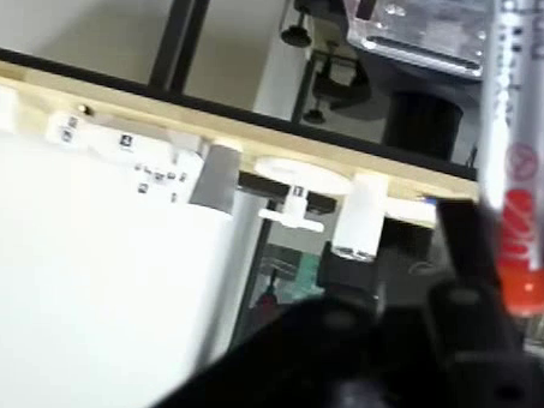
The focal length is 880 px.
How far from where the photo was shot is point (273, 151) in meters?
1.689

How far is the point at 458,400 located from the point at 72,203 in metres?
2.122

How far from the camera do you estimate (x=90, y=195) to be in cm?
216.4

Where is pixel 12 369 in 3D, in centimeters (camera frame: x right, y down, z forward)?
(-59.4, 38.0, 213.6)

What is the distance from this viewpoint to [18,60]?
1640 mm

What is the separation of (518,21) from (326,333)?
0.063 m

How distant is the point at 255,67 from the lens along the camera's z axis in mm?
2295

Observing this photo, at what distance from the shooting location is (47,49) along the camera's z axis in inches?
87.76

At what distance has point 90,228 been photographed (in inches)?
85.06

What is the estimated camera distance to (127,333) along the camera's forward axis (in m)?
2.157

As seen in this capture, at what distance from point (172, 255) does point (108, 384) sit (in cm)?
33.5

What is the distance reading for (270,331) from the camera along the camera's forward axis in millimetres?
120

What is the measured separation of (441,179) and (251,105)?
75.5 centimetres

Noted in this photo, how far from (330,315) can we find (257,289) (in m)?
2.801

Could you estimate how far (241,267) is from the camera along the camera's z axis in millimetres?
2628

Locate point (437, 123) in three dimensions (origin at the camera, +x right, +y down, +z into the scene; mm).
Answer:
(482, -236, 2517)

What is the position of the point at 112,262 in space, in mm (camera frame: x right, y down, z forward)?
(-375, 137, 2160)
